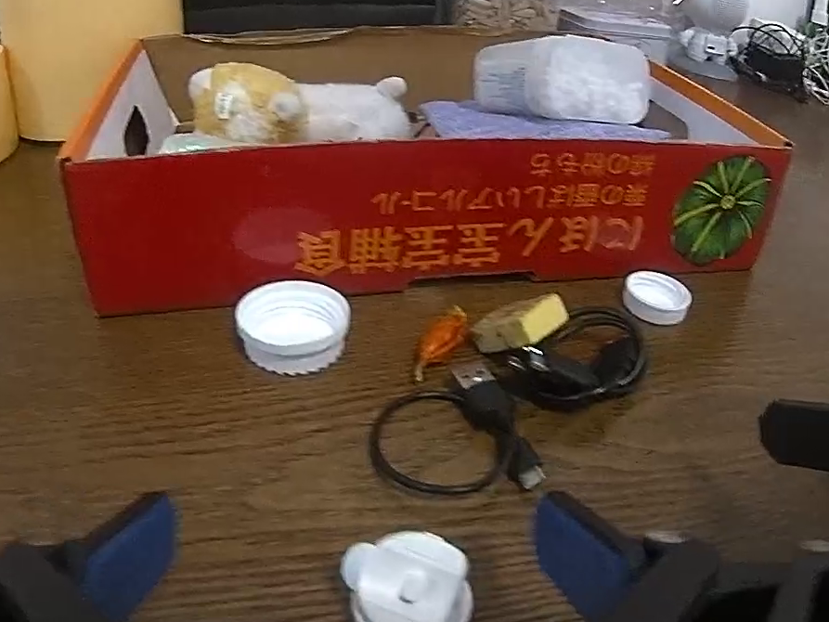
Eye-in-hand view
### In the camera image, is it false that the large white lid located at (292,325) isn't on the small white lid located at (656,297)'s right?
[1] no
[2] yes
1

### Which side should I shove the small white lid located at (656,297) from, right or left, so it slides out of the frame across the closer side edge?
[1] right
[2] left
2

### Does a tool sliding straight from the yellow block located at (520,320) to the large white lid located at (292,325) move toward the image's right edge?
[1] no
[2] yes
1

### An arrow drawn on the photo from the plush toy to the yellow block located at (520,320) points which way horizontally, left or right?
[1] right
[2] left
1

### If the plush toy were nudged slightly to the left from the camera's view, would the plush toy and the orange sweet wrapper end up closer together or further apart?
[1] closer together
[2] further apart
2

